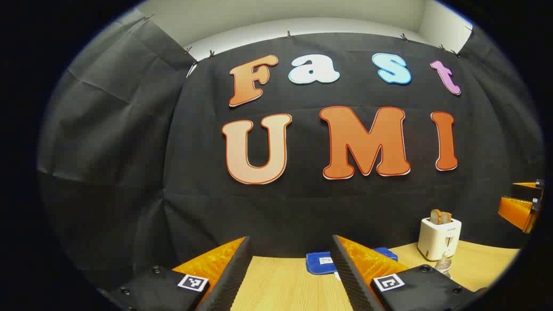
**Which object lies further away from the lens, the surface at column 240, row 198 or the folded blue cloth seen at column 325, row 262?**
The surface at column 240, row 198 is more distant.

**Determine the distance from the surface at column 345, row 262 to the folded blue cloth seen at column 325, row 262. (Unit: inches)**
Around 22.2 inches.

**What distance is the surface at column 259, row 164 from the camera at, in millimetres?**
Around 676 millimetres.

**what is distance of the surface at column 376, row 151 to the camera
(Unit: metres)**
Depth: 0.551 metres.

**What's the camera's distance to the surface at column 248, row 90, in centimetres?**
Somewhere near 77.1 centimetres.

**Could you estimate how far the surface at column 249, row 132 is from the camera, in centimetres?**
Estimated at 70.9 centimetres.

